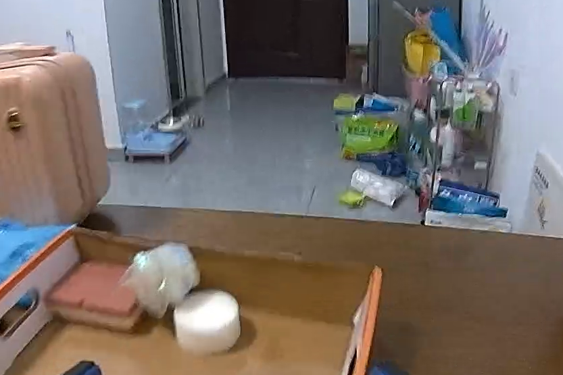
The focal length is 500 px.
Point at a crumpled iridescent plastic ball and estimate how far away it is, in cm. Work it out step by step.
Pixel: (162, 275)
Edge pixels: (135, 295), (191, 253)
Size in pixels = sqrt((191 - 135)**2 + (295 - 253)**2) = 70 px
Real size ~ 6.4 cm
Depth = focal length * real size / size in pixels = 500 * 6.4 / 70 = 45.7 cm
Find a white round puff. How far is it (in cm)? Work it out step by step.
Pixel: (208, 321)
Edge pixels: (174, 325), (240, 318)
Size in pixels = sqrt((240 - 174)**2 + (325 - 318)**2) = 66 px
Real size ~ 6.0 cm
Depth = focal length * real size / size in pixels = 500 * 6.0 / 66 = 45.5 cm
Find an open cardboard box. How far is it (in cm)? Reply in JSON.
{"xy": [362, 325], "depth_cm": 38.2}
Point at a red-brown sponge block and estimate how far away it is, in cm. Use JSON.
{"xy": [94, 298], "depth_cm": 47.8}
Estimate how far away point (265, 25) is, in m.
4.400
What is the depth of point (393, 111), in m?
2.706
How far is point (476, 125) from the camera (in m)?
1.811
